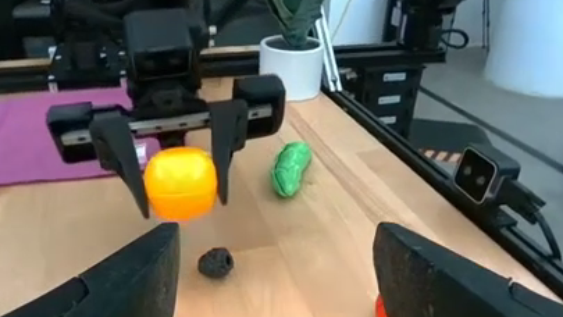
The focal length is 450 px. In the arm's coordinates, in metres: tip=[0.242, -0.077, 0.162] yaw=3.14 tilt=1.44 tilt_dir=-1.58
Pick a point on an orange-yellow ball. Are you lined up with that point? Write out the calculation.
Orange-yellow ball: at (181, 181)
Going straight down, the gripper lands: below the image
Offset right in the image ≈ -0.048 m
Offset up in the image ≈ 0.187 m
Image right, in the arm's axes = (cos(yaw), sin(yaw)) = (cos(3.14), sin(3.14)) = (-1.000, 0.002)
Image up, in the arm's axes = (-sin(yaw), cos(yaw)) = (-0.002, -1.000)
Move = offset right · image right + offset up · image up = -0.048 · (-1.000, 0.002) + 0.187 · (-0.002, -1.000) = (0.048, -0.187) m
New position = tip + move = (0.242, -0.077) + (0.048, -0.187) = (0.290, -0.264) m
Distance to move = √(0.048² + (-0.187)²) = 0.193 m
Lined up (within 0.02 m)? 0.193 ≥ 0.02, so no
